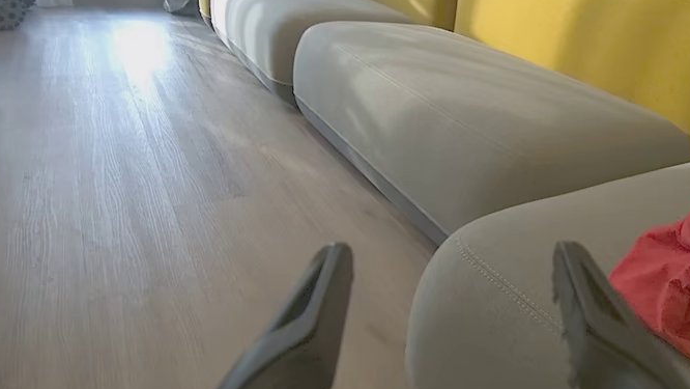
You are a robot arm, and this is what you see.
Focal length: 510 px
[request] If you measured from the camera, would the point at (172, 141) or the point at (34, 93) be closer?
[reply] point at (172, 141)
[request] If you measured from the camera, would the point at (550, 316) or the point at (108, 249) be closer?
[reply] point at (550, 316)
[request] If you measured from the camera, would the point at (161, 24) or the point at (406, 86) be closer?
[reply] point at (406, 86)
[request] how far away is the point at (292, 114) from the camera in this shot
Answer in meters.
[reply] 1.91
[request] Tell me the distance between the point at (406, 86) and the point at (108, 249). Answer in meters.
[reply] 0.70
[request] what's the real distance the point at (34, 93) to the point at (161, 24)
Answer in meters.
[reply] 1.30
